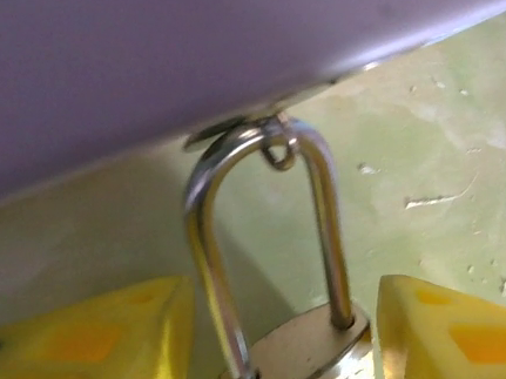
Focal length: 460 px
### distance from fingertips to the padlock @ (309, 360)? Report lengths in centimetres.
approximately 1.9cm

